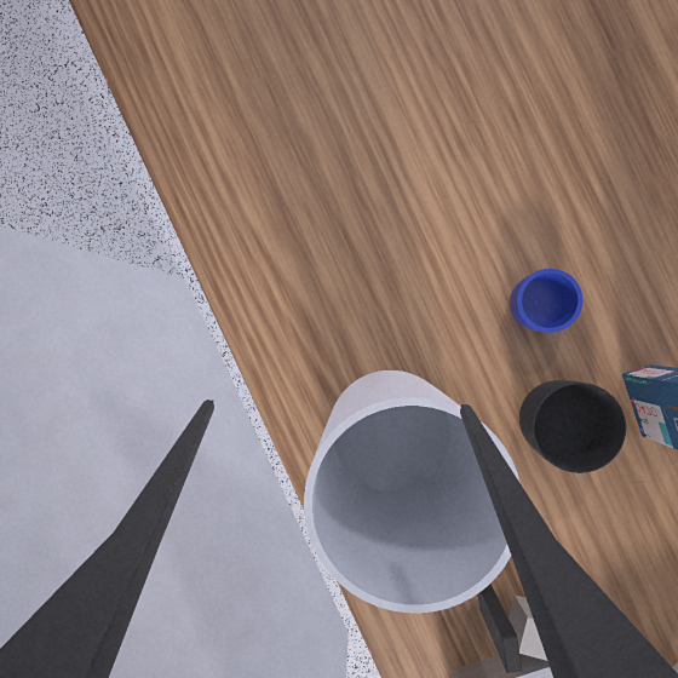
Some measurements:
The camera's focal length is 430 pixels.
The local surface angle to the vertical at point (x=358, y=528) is 0 degrees.
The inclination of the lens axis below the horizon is 87 degrees.
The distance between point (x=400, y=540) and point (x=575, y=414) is 170 millimetres.
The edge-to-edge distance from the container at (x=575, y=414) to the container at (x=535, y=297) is 36 millimetres.
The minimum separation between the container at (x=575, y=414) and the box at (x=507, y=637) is 103 millimetres.
